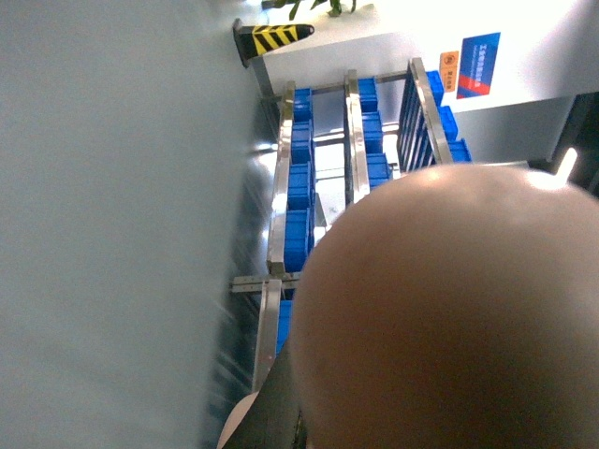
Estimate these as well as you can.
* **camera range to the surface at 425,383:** 6 centimeters.
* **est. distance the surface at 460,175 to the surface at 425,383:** 4 centimeters.
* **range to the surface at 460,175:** 8 centimeters.
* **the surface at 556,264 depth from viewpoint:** 6 centimeters.
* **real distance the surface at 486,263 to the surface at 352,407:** 3 centimeters.
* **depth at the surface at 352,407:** 7 centimeters.
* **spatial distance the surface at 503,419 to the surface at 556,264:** 3 centimeters.
